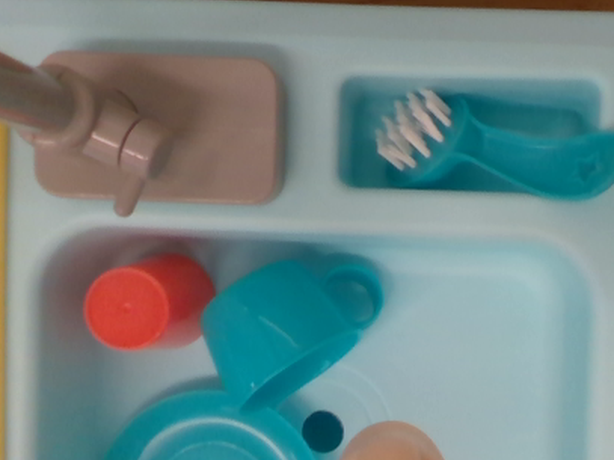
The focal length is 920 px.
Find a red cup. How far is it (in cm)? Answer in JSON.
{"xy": [145, 305], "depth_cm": 33.8}
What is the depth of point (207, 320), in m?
0.353
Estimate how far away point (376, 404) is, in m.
0.391
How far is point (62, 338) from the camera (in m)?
0.354
